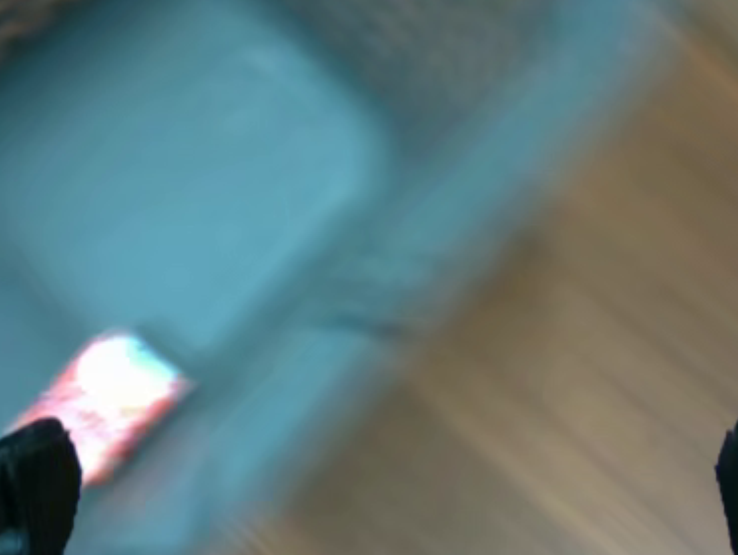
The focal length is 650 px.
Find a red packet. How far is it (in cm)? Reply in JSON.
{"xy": [118, 388], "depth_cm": 38.1}
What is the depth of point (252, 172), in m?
0.423
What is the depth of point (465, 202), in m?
0.213
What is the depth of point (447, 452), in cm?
44.9
